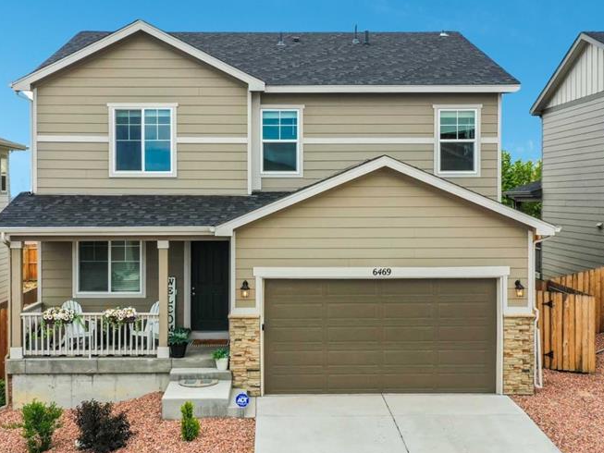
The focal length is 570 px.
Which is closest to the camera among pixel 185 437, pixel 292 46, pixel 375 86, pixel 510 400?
pixel 185 437

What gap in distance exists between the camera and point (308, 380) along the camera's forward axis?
33.0 ft

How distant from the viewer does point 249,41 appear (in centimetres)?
1499

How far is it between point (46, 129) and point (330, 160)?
239 inches

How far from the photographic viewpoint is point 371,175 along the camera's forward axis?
9.76 meters

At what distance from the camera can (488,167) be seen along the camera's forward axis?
12.7 meters

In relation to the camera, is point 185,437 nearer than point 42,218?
Yes

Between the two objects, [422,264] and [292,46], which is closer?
[422,264]

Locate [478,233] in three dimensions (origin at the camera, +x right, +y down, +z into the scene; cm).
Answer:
(305, 11, 996)

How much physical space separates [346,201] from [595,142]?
10069mm

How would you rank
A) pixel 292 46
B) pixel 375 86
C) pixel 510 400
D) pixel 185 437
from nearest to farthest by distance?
pixel 185 437 < pixel 510 400 < pixel 375 86 < pixel 292 46

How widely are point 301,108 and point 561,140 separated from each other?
995 centimetres

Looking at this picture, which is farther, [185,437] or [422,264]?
[422,264]

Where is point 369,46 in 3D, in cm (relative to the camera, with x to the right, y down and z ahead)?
(174, -467, 1466)

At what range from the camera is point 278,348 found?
10.0 meters

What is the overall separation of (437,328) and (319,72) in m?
6.29

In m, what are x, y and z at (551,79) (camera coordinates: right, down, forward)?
(7.86, -4.63, 18.10)

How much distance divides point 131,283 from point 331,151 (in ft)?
16.9

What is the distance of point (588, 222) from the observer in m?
16.9

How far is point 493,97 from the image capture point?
12583mm

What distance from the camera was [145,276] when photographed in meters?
11.7

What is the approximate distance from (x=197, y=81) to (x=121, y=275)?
14.3 feet

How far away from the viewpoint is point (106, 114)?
38.2 feet
